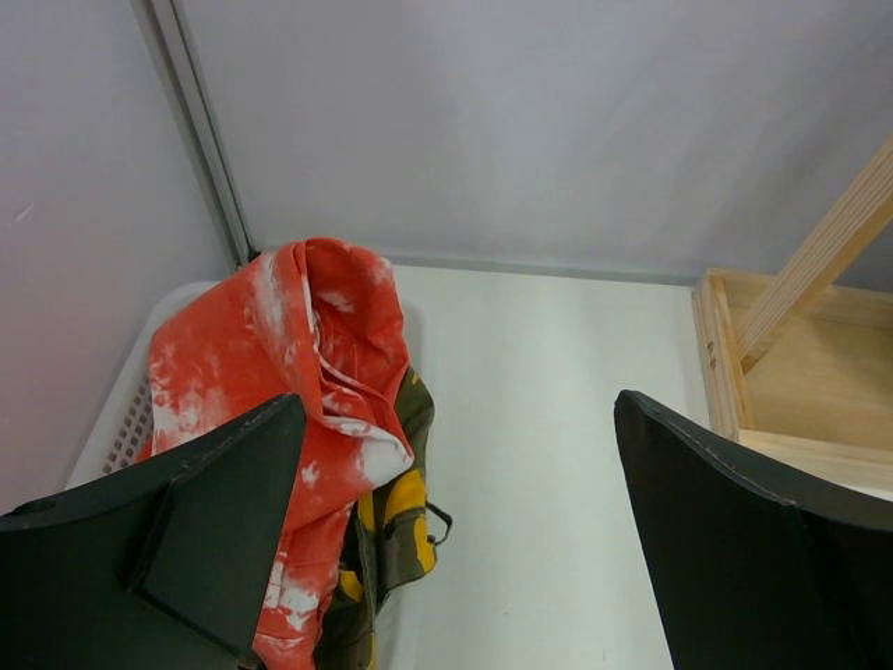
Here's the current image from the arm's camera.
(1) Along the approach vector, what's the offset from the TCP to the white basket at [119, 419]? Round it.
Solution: Around 15 cm
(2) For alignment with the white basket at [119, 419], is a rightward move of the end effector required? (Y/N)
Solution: N
